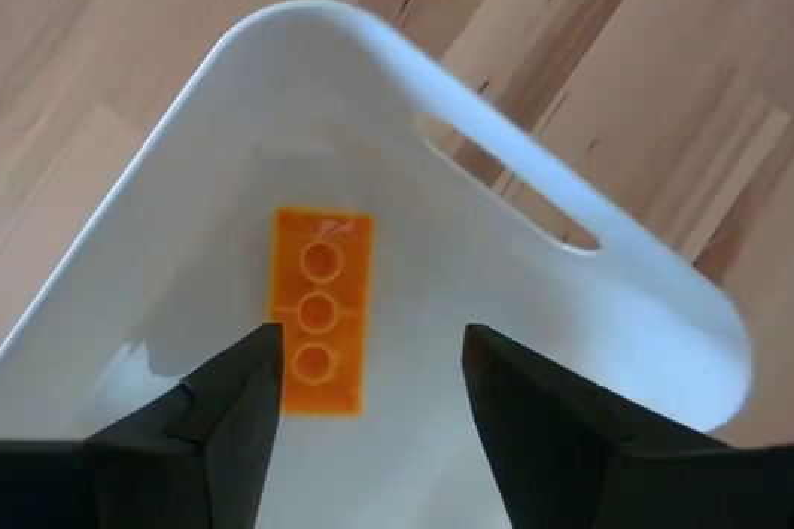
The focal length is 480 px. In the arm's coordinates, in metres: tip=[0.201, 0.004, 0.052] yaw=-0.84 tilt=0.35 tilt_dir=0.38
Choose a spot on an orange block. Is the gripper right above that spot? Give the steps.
Orange block: pixel (322, 252)
Going straight down, the gripper lands at: (354, 324)
Error right in the picture ≈ -0.010 m
Error up in the picture ≈ 0.022 m
Picture right, in the arm's axes = (cos(yaw), sin(yaw)) = (cos(-0.84), sin(-0.84)) = (0.667, -0.745)
Picture up, in the arm's axes = (-sin(yaw), cos(yaw)) = (0.745, 0.667)
Move = error right · picture right + error up · picture up = -0.010 · (0.667, -0.745) + 0.022 · (0.745, 0.667) = (0.010, 0.022) m
Target = tip + move = (0.201, 0.004) + (0.010, 0.022) = (0.211, 0.026) m
Distance to move = √(0.010² + 0.022²) = 0.024 m
Lined up (within 0.02 m)? 0.024 ≥ 0.02, so no
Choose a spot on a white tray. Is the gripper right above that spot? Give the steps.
White tray: pixel (285, 131)
Going straight down, the gripper lands at: (354, 324)
Error right in the picture ≈ -0.021 m
Error up in the picture ≈ 0.066 m
Picture right, in the arm's axes = (cos(yaw), sin(yaw)) = (cos(-0.84), sin(-0.84)) = (0.667, -0.745)
Picture up, in the arm's axes = (-sin(yaw), cos(yaw)) = (0.745, 0.667)
Move = error right · picture right + error up · picture up = -0.021 · (0.667, -0.745) + 0.066 · (0.745, 0.667) = (0.035, 0.060) m
Target = tip + move = (0.201, 0.004) + (0.035, 0.060) = (0.236, 0.064) m
Distance to move = √(0.035² + 0.060²) = 0.069 m
Lined up (within 0.02 m)? 0.069 ≥ 0.02, so no
